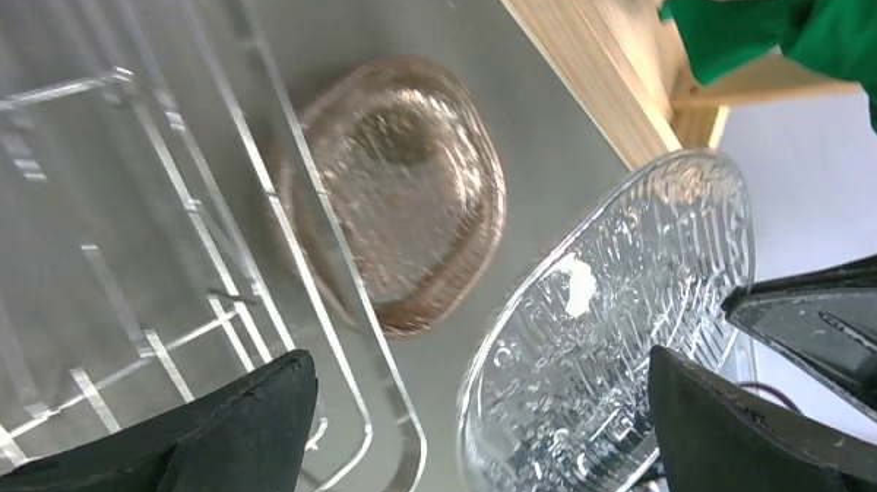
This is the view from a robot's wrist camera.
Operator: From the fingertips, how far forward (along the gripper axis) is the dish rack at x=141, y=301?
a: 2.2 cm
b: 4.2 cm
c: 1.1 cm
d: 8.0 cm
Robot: d: 8.0 cm
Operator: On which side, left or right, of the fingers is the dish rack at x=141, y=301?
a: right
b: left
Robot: b: left
